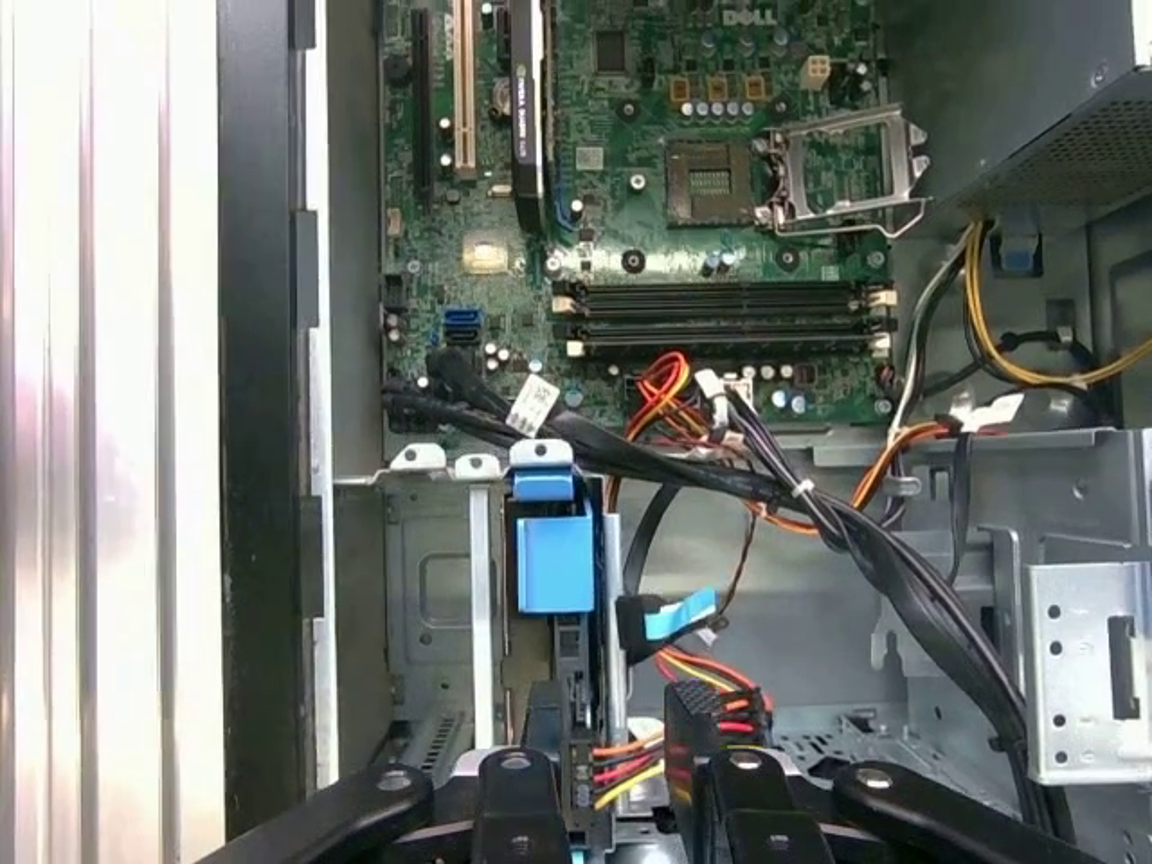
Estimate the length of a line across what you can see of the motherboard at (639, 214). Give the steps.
Real size ~ 22.4 cm
Edges: (382, 214), (857, 214)
Apparent size = 857 - 382 = 475 px
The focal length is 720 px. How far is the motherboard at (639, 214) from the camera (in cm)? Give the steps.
Distance = focal length * real size / apparent size = 720 * 22.4 / 475 = 34.0 cm
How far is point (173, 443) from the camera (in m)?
0.356
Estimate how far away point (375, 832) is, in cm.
9.5
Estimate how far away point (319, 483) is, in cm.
18.7
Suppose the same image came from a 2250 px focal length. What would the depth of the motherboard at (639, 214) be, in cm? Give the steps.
Distance = focal length * real size / apparent size = 2250 * 22.4 / 475 = 106.1 cm
